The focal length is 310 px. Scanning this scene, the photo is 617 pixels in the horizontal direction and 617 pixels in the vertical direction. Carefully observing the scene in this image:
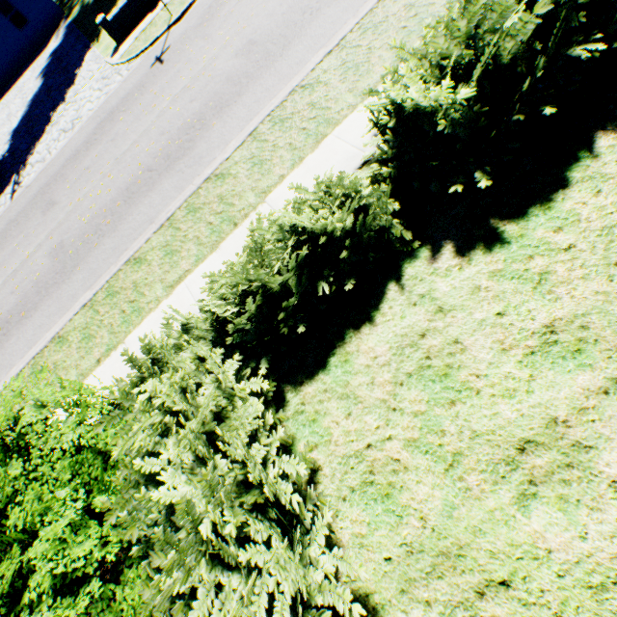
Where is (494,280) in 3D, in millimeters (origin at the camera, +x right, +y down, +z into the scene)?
(2288, -351, 3803)

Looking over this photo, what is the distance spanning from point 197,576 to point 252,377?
2153 mm

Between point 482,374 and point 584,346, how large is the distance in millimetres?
1006

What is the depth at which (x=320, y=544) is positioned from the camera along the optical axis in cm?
322

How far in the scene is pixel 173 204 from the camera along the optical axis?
7.48 metres

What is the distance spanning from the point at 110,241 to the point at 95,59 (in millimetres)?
12958

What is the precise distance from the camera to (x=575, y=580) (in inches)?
106

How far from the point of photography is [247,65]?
8.28 metres

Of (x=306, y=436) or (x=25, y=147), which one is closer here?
(x=306, y=436)

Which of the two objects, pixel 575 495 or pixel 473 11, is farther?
pixel 473 11

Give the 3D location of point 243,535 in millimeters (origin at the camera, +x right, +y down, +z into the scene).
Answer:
(-640, 2232, 3033)

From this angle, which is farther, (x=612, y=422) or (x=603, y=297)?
(x=603, y=297)

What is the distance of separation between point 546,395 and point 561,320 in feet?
2.77

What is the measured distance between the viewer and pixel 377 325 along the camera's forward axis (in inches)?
167

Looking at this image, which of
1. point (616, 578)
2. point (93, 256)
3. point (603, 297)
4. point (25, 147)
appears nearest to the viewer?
point (616, 578)

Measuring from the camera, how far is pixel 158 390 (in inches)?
155

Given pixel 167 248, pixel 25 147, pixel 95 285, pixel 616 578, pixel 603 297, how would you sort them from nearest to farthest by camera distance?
1. pixel 616 578
2. pixel 603 297
3. pixel 167 248
4. pixel 95 285
5. pixel 25 147

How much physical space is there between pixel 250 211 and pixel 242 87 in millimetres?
4363

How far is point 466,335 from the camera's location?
3.72 meters

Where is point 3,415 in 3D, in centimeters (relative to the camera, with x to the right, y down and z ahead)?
(-430, 151, 434)

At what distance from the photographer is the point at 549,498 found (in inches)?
115

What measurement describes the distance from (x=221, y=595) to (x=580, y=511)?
3.39 m

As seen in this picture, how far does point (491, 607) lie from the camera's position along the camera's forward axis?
112 inches
